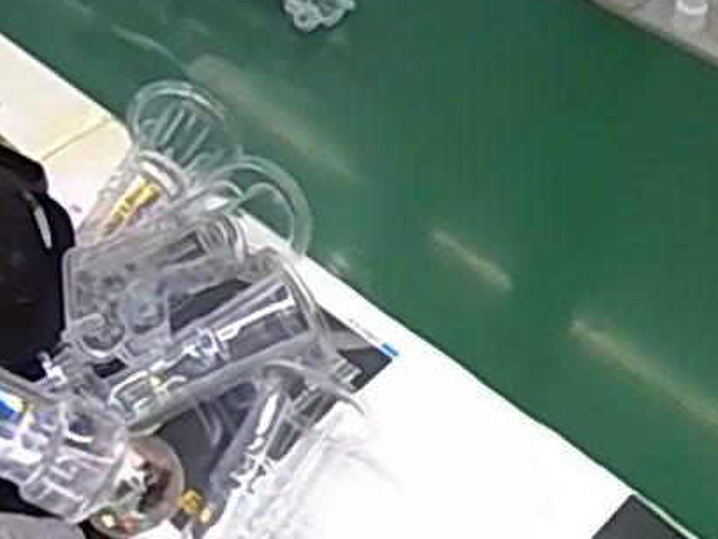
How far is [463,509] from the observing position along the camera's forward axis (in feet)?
1.724

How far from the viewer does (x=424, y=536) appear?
1.689ft

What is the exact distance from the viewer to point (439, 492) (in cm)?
53.2

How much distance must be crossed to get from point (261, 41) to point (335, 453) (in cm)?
36.3

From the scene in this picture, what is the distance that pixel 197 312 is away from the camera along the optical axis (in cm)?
53.7

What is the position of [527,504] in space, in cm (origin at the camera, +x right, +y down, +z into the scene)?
(8.0, 11.2, 52.5)

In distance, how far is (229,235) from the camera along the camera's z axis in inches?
22.63

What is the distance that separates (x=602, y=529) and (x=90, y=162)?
0.378 meters

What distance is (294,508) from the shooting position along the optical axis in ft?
1.666

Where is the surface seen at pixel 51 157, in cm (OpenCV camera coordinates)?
(-18.4, -6.5, 68.9)

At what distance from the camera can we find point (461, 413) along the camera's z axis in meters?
0.561

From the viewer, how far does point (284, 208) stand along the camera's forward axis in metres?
0.597

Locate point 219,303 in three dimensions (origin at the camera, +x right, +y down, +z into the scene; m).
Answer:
(-0.067, 0.017, 0.540)

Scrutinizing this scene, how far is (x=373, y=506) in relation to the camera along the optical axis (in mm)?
522
